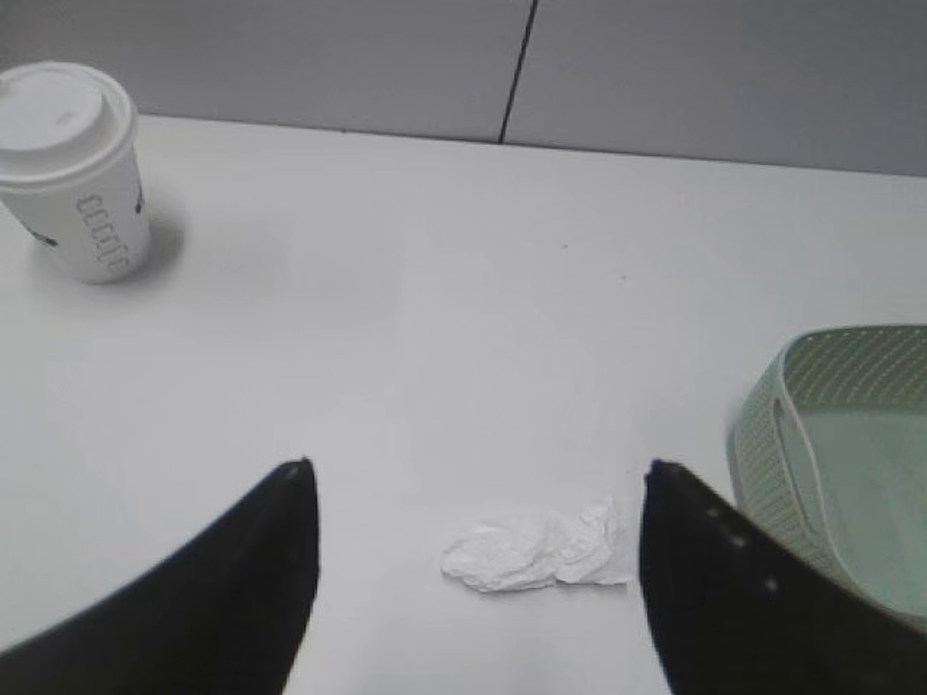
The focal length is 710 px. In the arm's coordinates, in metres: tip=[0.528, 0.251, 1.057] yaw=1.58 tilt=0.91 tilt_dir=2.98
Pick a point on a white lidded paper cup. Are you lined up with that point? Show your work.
White lidded paper cup: pixel (76, 171)
Where the gripper would land, going straight down: (344, 673)
Offset right in the picture ≈ -0.164 m
Offset up in the picture ≈ 0.218 m
Picture right, in the arm's axes = (cos(yaw), sin(yaw)) = (cos(1.58), sin(1.58)) = (-0.009, 1.000)
Picture up, in the arm's axes = (-sin(yaw), cos(yaw)) = (-1.000, -0.009)
Move = offset right · picture right + offset up · picture up = -0.164 · (-0.009, 1.000) + 0.218 · (-1.000, -0.009) = (-0.217, -0.166) m
Target = tip + move = (0.528, 0.251) + (-0.217, -0.166) = (0.311, 0.085) m
Distance to move = √((-0.217)² + (-0.166)²) = 0.273 m
Lined up (within 0.02 m)? 0.273 ≥ 0.02, so no
